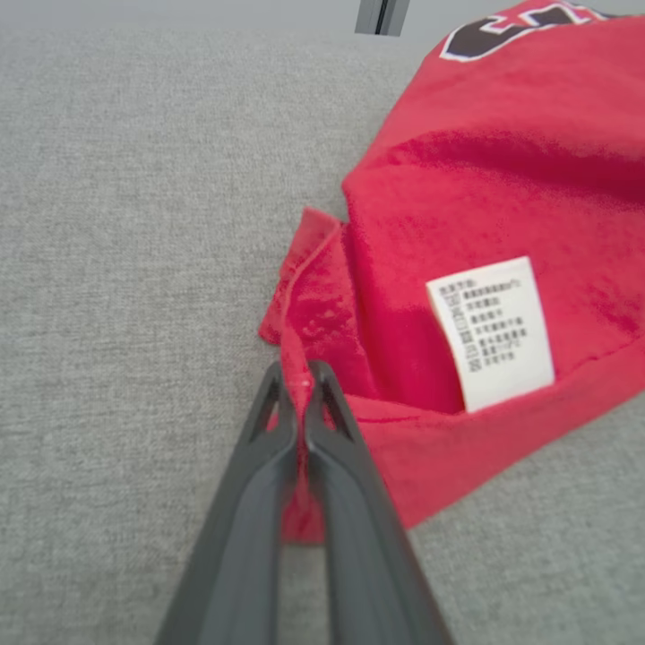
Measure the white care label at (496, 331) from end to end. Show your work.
Actual span: about 3.4 cm
Opposite edges: (476, 268), (517, 396)
Span in pixels = sqrt((517 - 476)^2 + (396 - 268)^2) = 134 px
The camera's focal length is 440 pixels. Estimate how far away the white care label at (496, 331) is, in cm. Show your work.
Distance from the camera = focal length * actual span / span in pixels = 440 * 3.4 / 134 = 11.2 cm
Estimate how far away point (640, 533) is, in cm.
11.4
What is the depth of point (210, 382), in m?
0.119
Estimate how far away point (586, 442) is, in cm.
12.5
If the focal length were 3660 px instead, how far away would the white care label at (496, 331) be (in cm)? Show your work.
Distance from the camera = focal length * actual span / span in pixels = 3660 * 3.4 / 134 = 92.9 cm
